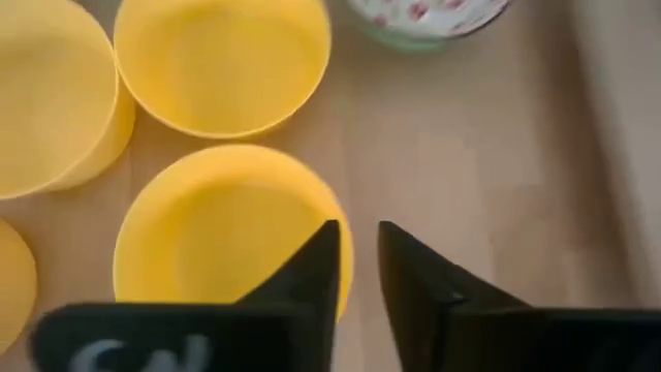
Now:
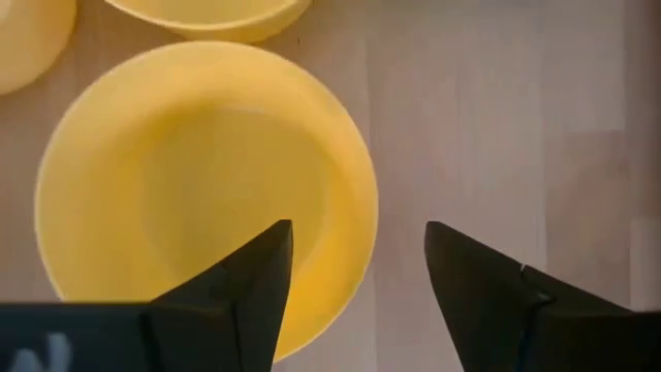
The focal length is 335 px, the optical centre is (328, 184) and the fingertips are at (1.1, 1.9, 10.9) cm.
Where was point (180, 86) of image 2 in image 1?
[208, 176]
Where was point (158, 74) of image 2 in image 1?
[197, 167]
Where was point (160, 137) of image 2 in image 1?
[195, 207]
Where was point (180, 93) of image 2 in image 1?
[208, 180]
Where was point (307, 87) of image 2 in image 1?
[298, 169]
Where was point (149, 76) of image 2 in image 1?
[189, 172]
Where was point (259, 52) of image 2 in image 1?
[265, 149]
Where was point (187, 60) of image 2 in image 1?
[215, 160]
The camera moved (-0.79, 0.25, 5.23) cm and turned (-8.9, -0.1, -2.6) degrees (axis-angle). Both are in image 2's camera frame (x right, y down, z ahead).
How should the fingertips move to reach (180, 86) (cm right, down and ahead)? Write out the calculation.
Match in image 1: (208, 176)
Lens distortion: small
Without the rotation = (208, 176) rotated by (8.9, 0.1, 2.6) degrees = (208, 118)
Parallax in y = 118 - 86 = 32 px
Pixels from centre = 118 - 184 = -66 px
Depth = (focal length * move down - pixels from centre * move ahead) / parallax = (335 * 0.25 - (-66) * 5.23) / 32 = (83.75 - (-345.18)) / 32 = 428.93 / 32 = 13.4 cm
Right of the camera = (x - centre x) * depth / focal length = (180 - 328) * 13.4 / 335 = -5.9 cm
Down from the camera = (y - centre y) * depth / focal length = (86 - 184) * 13.4 / 335 = -3.9 cm
Offset = (right, down, depth) - fingertips = (-5.9, -3.9, 13.4) - (1.1, 1.9, 10.9) = (-7.0, -5.8, 2.5) cm
Is that point where the fingertips would close? no
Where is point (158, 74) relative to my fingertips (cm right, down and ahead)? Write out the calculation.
Match in image 1: (197, 167)
Lens distortion: small
Without the rotation = (197, 167) rotated by (8.9, 0.1, 2.6) degrees = (197, 108)
Parallax in x = 197 - 158 = 39 px
Pixels from centre = 197 - 328 = -131 px
Depth = (focal length * move right - pixels from centre * move ahead) / parallax = (335 * (-0.79) - (-131) * 5.23) / 39 = (-264.65 - (-685.13)) / 39 = 420.48 / 39 = 10.8 cm
Right of the camera = (x - centre x) * depth / focal length = (158 - 328) * 10.8 / 335 = -5.5 cm
Down from the camera = (y - centre y) * depth / focal length = (74 - 184) * 10.8 / 335 = -3.5 cm
Offset = (right, down, depth) - fingertips = (-5.5, -3.5, 10.8) - (1.1, 1.9, 10.9) = (-6.6, -5.4, -0.1) cm
Is that point where the fingertips would close? no
